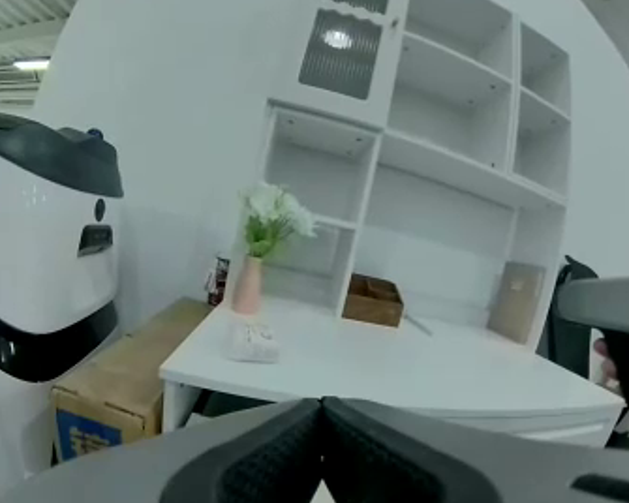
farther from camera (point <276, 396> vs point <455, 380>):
point <455, 380>
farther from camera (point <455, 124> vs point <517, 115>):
point <455, 124>
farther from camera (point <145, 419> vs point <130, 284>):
point <130, 284>
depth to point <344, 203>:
91.1 centimetres
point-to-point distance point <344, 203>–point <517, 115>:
61.9 centimetres
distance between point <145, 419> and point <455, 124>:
119.0 centimetres
